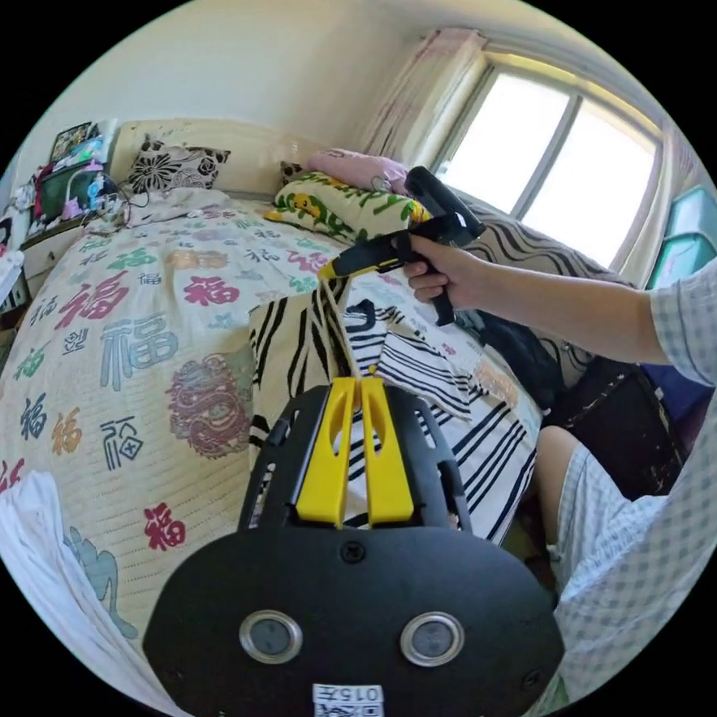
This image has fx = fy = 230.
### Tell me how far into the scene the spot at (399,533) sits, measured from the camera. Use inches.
1.8 in

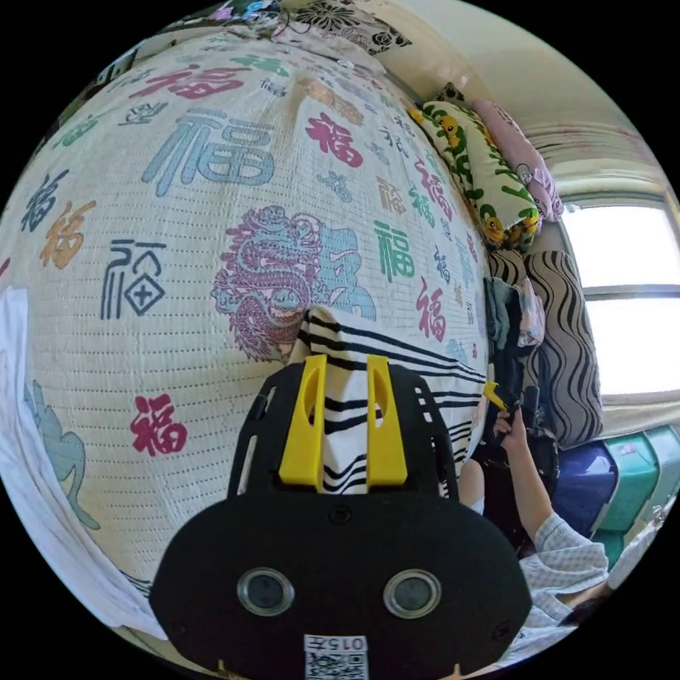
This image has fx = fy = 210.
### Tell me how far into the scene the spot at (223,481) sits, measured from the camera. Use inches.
5.4 in

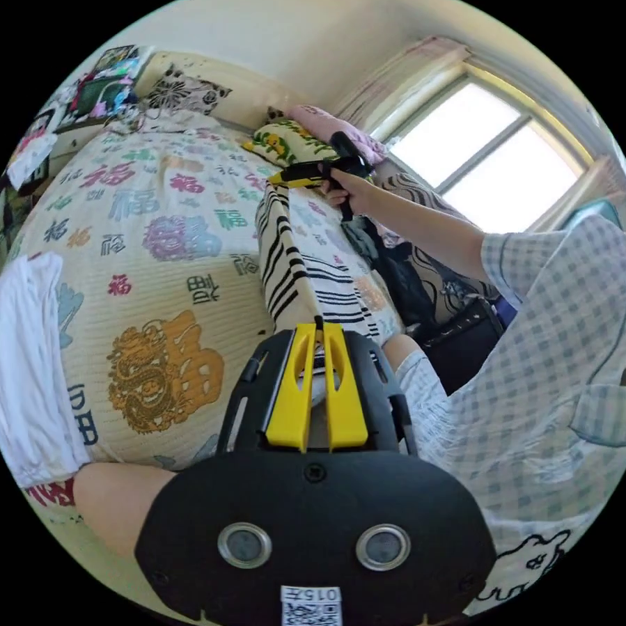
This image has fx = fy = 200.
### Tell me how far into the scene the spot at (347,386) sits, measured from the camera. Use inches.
3.1 in

